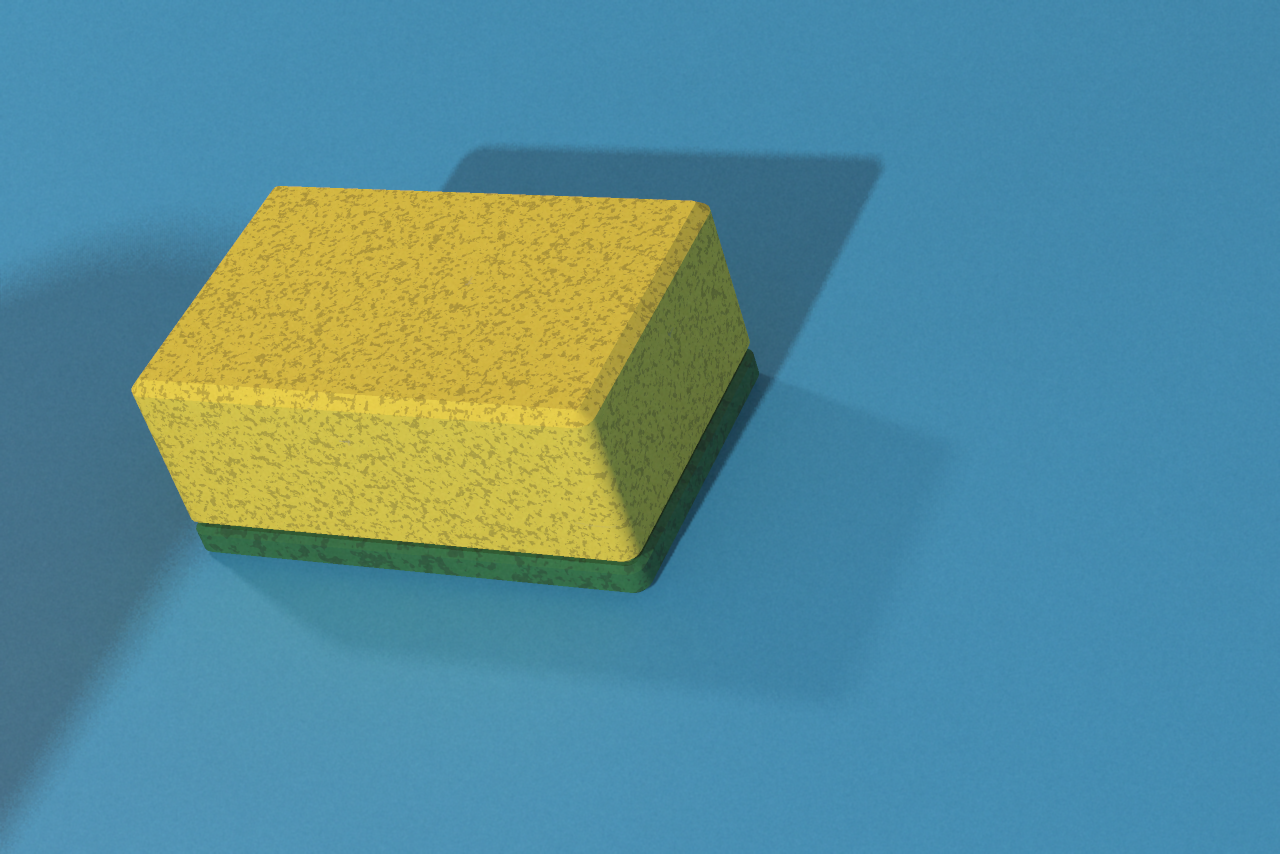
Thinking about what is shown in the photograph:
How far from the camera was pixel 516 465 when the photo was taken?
1.579 ft

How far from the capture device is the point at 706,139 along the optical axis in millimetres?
585

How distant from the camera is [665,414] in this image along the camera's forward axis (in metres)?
0.49

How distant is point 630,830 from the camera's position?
45.5 centimetres

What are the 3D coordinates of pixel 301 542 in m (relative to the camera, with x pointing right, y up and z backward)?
(-0.057, -0.019, -0.516)

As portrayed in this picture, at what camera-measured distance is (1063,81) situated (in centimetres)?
57.0

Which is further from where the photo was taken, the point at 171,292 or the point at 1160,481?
the point at 171,292

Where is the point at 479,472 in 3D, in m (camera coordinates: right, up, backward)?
(-0.025, -0.007, -0.486)

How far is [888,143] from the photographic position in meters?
0.57

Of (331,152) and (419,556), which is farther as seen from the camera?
(331,152)

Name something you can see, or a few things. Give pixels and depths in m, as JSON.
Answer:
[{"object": "sponge", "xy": [455, 383], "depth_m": 0.483}]

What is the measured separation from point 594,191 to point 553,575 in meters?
0.11

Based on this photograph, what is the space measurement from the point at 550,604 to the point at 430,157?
0.14 metres

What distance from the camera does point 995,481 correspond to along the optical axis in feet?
1.61

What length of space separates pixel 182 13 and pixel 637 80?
0.397 feet

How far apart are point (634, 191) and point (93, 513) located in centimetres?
11.7

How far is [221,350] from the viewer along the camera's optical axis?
19.91 inches

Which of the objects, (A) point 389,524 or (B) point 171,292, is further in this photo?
(B) point 171,292
